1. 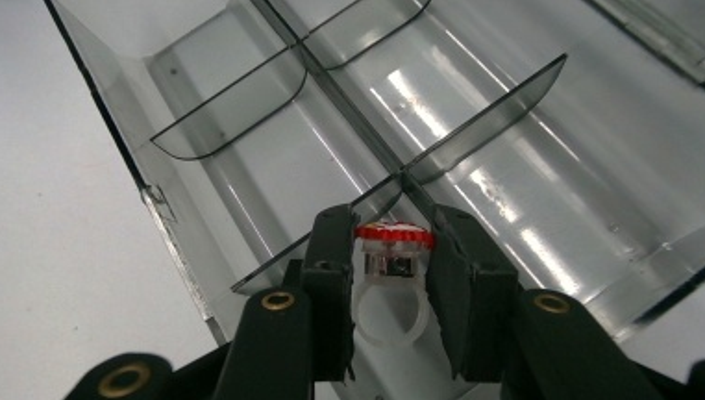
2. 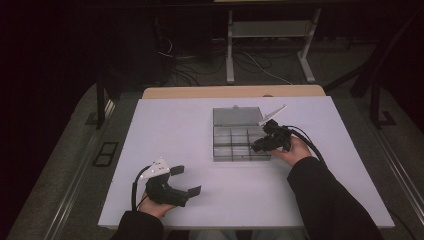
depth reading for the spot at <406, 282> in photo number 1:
93 mm
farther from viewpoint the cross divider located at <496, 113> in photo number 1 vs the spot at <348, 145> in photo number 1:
the spot at <348, 145> in photo number 1
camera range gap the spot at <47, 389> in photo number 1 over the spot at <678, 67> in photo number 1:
44 mm
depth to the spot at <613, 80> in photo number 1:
139 mm
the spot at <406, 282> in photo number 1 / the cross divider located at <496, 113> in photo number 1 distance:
62 mm
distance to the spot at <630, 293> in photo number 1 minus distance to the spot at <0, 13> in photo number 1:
-86 mm
